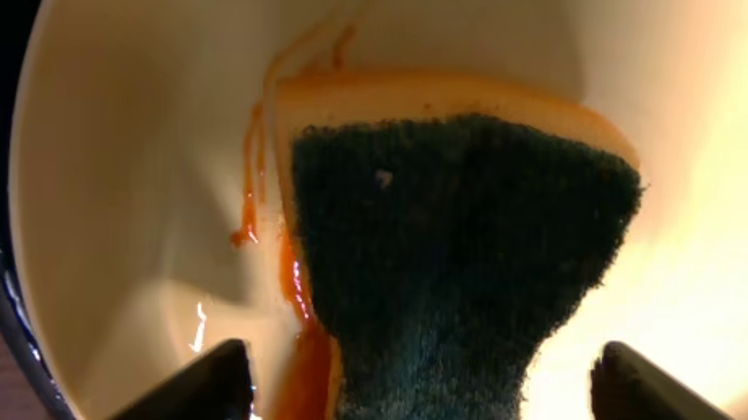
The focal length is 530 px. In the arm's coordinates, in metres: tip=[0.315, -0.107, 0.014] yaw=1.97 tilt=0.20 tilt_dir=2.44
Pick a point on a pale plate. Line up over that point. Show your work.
Pale plate: pixel (701, 10)
Spot straight below the gripper: (418, 368)
Gap right in the picture ≈ 0.056 m
Gap up in the picture ≈ 0.061 m
Picture right, in the arm's axes = (cos(yaw), sin(yaw)) = (cos(1.97), sin(1.97)) = (-0.389, 0.921)
Picture up, in the arm's axes = (-sin(yaw), cos(yaw)) = (-0.921, -0.389)
Move = gap right × picture right + gap up × picture up = 0.056 × (-0.389, 0.921) + 0.061 × (-0.921, -0.389) = (-0.078, 0.028) m
Target = tip + move = (0.315, -0.107) + (-0.078, 0.028) = (0.237, -0.079) m
Length of the move = √((-0.078)² + 0.028²) = 0.083 m
Already lined up (within 0.02 m)? 0.083 ≥ 0.02, so no
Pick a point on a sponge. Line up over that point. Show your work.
Sponge: pixel (463, 190)
Spot straight below the gripper: (418, 368)
Gap right in the picture ≈ 0.004 m
Gap up in the picture ≈ 0.040 m
Picture right, in the arm's axes = (cos(yaw), sin(yaw)) = (cos(1.97), sin(1.97)) = (-0.389, 0.921)
Picture up, in the arm's axes = (-sin(yaw), cos(yaw)) = (-0.921, -0.389)
Move = gap right × picture right + gap up × picture up = 0.004 × (-0.389, 0.921) + 0.040 × (-0.921, -0.389) = (-0.038, -0.012) m
Target = tip + move = (0.315, -0.107) + (-0.038, -0.012) = (0.277, -0.119) m
Length of the move = √((-0.038)² + (-0.012)²) = 0.040 m
Already lined up (within 0.02 m)? 0.040 ≥ 0.02, so no
